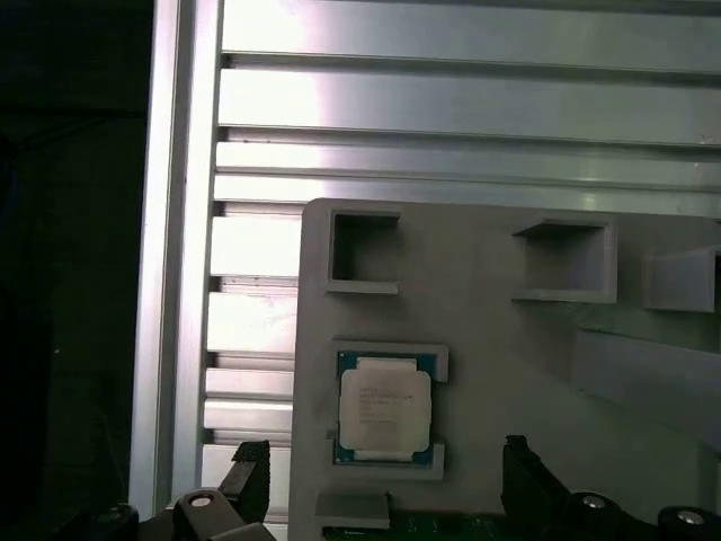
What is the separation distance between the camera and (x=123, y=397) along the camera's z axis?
3.481 feet

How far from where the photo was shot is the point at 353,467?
8.38 inches

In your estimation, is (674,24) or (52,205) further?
(52,205)

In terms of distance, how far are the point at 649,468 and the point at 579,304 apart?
0.298ft

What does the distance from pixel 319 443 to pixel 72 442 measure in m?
1.112

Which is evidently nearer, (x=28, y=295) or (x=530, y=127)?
(x=530, y=127)

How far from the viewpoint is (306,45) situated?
238 millimetres

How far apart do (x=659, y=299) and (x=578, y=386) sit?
0.058 metres

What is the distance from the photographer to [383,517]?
0.202m

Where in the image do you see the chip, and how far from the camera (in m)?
(383, 407), 0.211 m

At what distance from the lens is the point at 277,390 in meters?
0.233

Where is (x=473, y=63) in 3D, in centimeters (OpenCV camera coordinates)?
(6.2, -11.3, 23.8)

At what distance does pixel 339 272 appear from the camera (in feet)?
0.718

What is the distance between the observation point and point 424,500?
22.4 centimetres

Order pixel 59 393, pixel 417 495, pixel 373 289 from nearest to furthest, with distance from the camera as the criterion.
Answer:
pixel 373 289 → pixel 417 495 → pixel 59 393

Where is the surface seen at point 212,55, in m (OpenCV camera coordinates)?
(-0.078, -0.117, 0.238)

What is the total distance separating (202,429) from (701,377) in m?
0.219

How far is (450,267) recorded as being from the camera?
228 mm
